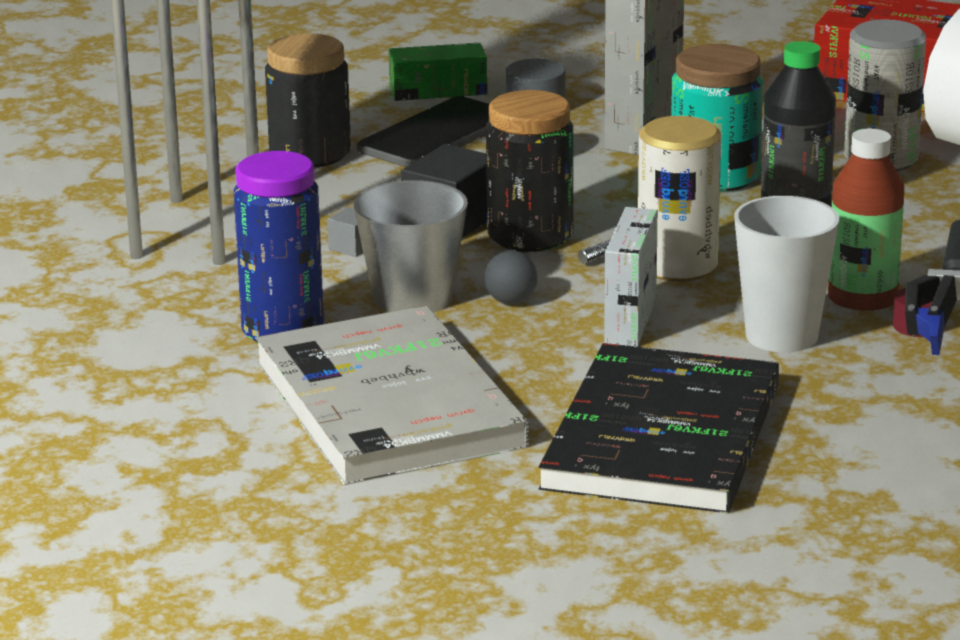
Of the phone located at <429, 131> and the jar located at <278, 243>, the more remote from the camera is the phone.
The estimated distance from the jar located at <278, 243> to the phone located at <429, 131> is 44 cm.
Measured in 3D, the distance from the bottle located at <799, 128> to the cube located at <344, 233> is 39 cm.
Between the surface at <693, 420> and the bottle located at <799, 128>, the one that comes first in depth is the surface at <693, 420>.
The surface at <22, 26> lies at roughly 280 cm from the camera.
